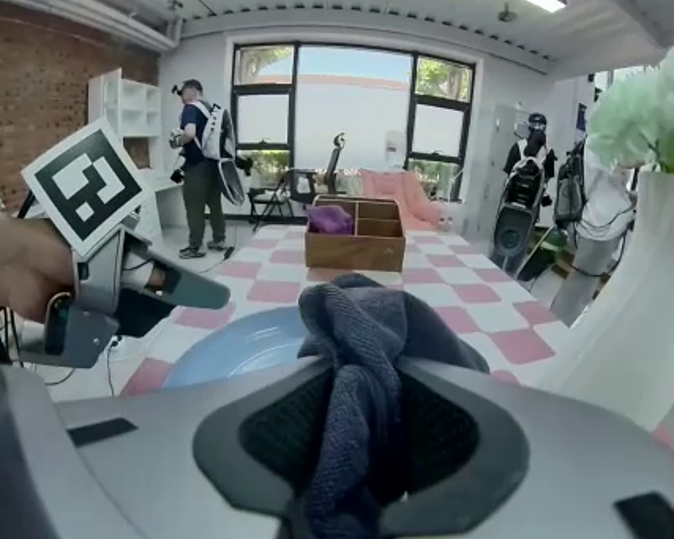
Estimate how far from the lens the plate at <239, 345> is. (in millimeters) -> Roughly 265 millimeters.
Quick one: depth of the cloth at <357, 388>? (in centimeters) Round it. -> The cloth at <357, 388> sits about 8 centimeters away.
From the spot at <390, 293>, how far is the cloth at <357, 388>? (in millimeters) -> Somewhere around 46 millimeters.
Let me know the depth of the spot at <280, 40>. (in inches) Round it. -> I'd say 95 inches.
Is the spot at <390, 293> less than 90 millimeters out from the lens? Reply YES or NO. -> NO.
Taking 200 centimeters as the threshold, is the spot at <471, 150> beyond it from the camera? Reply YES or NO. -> YES.
